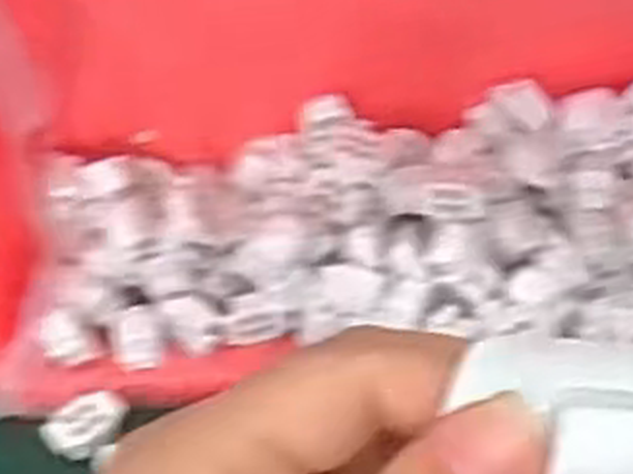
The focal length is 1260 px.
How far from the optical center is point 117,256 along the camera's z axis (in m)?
0.51

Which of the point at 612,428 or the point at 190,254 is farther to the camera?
the point at 190,254

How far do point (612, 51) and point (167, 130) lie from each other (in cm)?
18.6

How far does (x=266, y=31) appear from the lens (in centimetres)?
49.1

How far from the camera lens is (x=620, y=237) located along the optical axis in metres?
0.49

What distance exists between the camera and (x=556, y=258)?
0.49 meters

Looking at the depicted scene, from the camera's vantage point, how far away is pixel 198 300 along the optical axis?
1.675 ft

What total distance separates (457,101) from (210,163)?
109 mm

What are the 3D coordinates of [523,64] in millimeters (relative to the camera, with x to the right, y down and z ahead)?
(83, -69, 499)

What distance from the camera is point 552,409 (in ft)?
0.69

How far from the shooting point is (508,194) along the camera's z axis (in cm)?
49.1

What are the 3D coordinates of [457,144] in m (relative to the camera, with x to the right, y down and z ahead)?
(0.057, -0.038, 0.507)

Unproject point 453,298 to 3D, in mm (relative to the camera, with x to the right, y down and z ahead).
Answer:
(53, 24, 488)

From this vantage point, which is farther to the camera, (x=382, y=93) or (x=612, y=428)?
(x=382, y=93)

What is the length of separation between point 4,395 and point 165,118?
127 millimetres

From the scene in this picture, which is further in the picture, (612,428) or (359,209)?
(359,209)

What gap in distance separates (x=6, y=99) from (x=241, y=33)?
0.301 feet

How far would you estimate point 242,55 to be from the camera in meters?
0.50

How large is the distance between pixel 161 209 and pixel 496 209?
0.14 m

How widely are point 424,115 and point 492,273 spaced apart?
7.5 centimetres

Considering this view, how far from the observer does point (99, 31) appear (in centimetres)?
47.7
